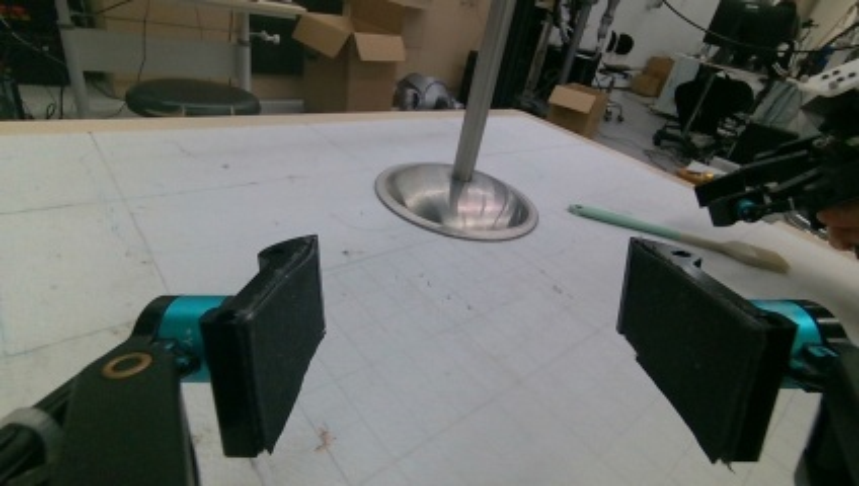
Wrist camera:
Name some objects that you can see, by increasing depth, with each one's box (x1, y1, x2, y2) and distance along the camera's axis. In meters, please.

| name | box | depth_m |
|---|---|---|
| metal pole stand | [375, 0, 537, 241] | 0.379 |
| black round stool | [126, 79, 261, 117] | 1.064 |
| cardboard box | [294, 0, 405, 113] | 2.123 |
| cardboard box | [547, 83, 608, 138] | 2.794 |
| black computer monitor | [731, 2, 798, 69] | 2.943 |
| office chair | [652, 75, 754, 158] | 3.182 |
| office chair | [598, 32, 634, 124] | 3.484 |
| cardboard box | [644, 57, 675, 81] | 3.710 |
| cardboard box | [630, 73, 665, 97] | 3.862 |

